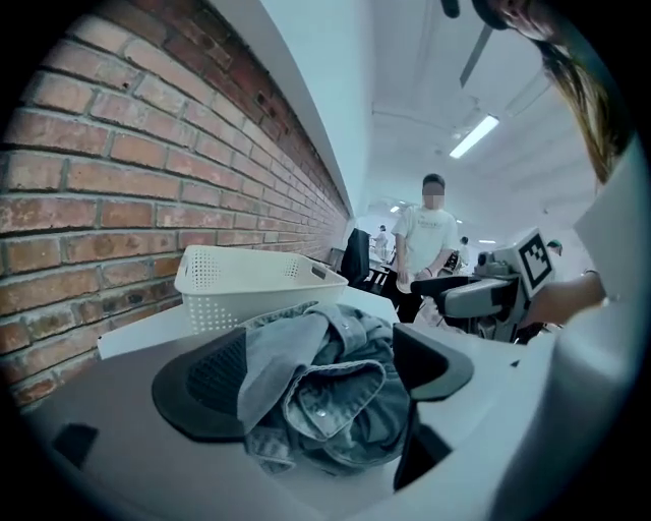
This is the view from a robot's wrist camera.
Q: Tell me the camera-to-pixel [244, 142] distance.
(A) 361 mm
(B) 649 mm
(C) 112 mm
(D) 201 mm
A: A
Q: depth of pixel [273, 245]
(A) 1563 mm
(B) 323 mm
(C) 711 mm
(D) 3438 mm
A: C
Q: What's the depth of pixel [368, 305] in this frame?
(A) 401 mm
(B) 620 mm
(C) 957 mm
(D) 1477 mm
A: B
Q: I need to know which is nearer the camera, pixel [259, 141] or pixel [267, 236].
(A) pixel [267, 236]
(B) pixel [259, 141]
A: B
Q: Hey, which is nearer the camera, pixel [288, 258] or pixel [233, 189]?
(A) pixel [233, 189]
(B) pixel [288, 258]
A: A
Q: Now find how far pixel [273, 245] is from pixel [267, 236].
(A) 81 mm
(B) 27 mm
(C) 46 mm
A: A
